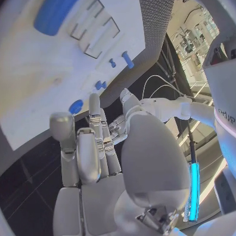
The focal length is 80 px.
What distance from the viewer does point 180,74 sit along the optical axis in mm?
1110

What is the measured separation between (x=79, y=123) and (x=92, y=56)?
3.152ft

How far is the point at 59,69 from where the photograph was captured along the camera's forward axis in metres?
0.121

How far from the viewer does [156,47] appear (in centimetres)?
32.4

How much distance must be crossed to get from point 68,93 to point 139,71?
1.599 ft

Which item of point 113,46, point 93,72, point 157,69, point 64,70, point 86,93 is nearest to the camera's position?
point 64,70

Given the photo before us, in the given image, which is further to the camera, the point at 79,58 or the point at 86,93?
the point at 86,93

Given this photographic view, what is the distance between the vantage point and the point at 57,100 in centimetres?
17.8

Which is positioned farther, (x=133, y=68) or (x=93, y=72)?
(x=133, y=68)

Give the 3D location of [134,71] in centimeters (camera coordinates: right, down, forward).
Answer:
(9.7, -23.1, 46.1)

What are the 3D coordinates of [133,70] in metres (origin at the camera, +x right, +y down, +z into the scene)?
(0.090, -0.225, 0.442)

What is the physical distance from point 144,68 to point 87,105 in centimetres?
44.7

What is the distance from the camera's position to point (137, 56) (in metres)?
0.309

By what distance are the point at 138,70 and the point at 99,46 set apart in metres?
0.445

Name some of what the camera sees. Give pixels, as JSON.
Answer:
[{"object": "board", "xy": [49, 98]}]

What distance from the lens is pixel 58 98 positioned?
0.178 metres

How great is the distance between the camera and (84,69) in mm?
179

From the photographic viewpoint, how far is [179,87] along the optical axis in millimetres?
1131
